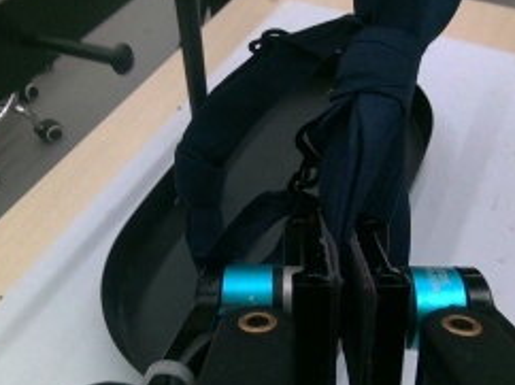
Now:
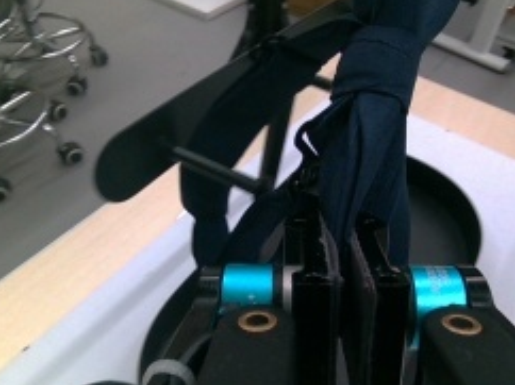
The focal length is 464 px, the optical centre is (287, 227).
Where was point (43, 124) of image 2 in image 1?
[15, 105]
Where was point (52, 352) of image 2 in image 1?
[26, 296]
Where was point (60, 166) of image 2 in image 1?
[42, 146]
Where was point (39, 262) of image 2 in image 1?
[6, 220]
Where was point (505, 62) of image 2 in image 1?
out of view
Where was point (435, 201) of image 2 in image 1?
hidden
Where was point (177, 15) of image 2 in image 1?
out of view
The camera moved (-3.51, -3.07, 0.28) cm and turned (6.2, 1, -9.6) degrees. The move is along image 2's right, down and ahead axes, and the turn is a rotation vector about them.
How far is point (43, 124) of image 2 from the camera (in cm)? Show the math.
Same point in image 1: (15, 105)
Lens distortion: small
Without the rotation = (15, 105) rotated by (-6.2, -1, 9.6) degrees = (31, 113)
Parallax in x = 31 − 43 = -12 px
Pixels from centre = 31 − 287 = -256 px
Depth = (focal length × move right − pixels from centre × move ahead) / parallax = (464 × (-3.51) − (-256) × 0.28) / (-12) = (-1628.64 − (-71.68)) / (-12) = -1556.96 / (-12) = 129.7 cm
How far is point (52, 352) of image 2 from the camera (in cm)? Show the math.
Same point in image 1: (26, 296)
Lens distortion: small
Without the rotation = (26, 296) rotated by (-6.2, -1, 9.6) degrees = (-2, 302)
Parallax in x = -2 − 52 = -54 px
Pixels from centre = -2 − 287 = -289 px
Depth = (focal length × move right − pixels from centre × move ahead) / parallax = (464 × (-3.51) − (-289) × 0.28) / (-54) = (-1628.64 − (-80.92)) / (-54) = -1547.72 / (-54) = 28.7 cm
